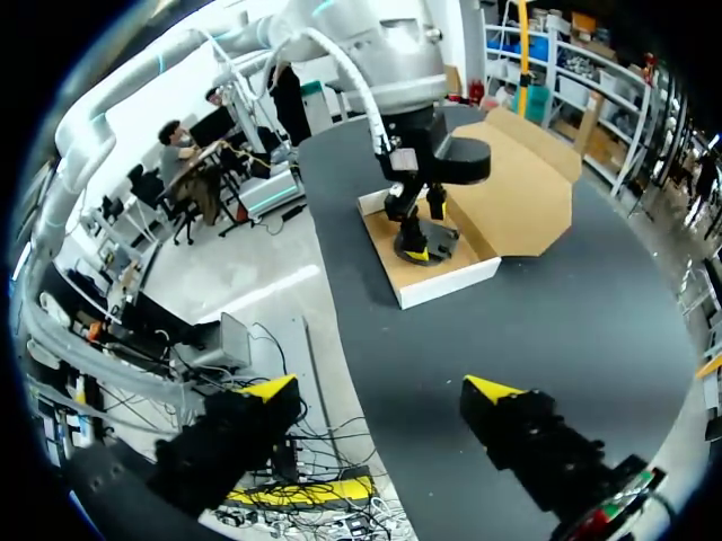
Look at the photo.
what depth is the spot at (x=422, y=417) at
~237 millimeters
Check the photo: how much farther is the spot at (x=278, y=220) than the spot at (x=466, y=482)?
~1499 millimeters
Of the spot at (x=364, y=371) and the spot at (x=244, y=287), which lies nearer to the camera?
the spot at (x=364, y=371)
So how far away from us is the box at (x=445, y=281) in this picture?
~280 millimeters
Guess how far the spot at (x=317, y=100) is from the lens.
~1914 millimeters
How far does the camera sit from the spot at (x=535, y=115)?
~1689 millimeters
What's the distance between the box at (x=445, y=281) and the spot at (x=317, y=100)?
~2719 millimeters
